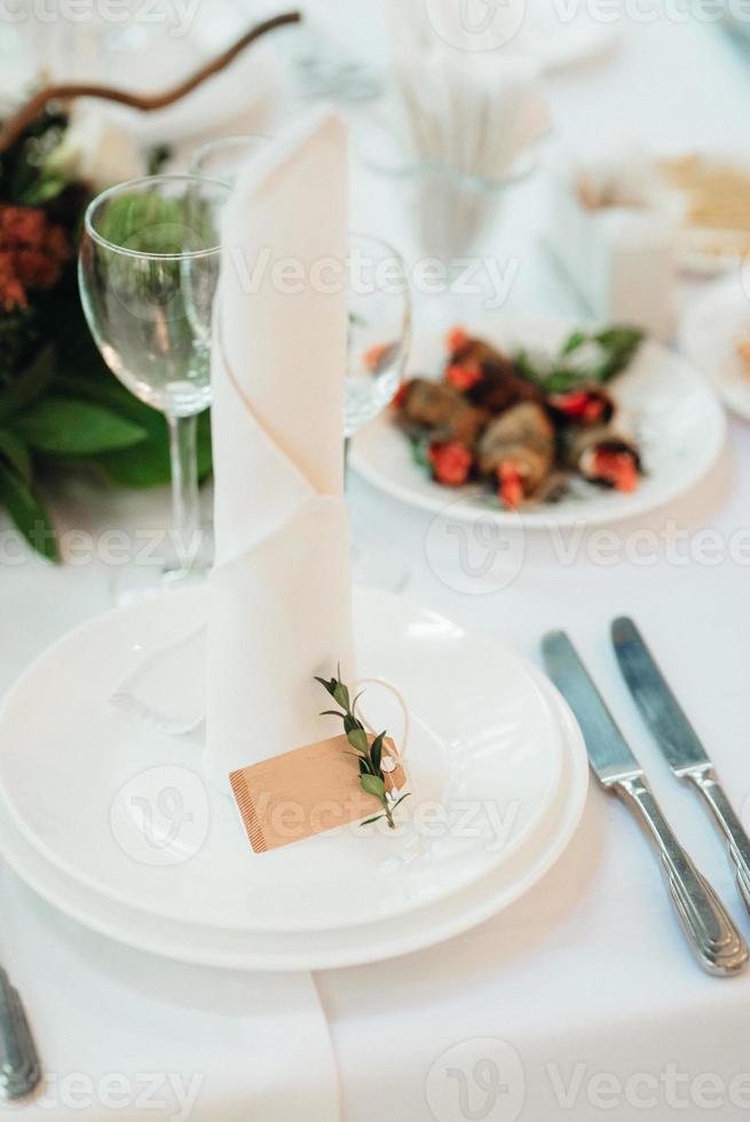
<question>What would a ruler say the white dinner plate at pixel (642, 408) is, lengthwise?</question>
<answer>Approximately 21.7 cm</answer>
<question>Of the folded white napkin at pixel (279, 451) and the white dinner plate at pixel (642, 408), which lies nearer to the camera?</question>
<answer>The folded white napkin</answer>
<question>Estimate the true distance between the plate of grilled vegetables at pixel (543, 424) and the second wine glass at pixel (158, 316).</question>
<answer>Approximately 28.0 cm</answer>
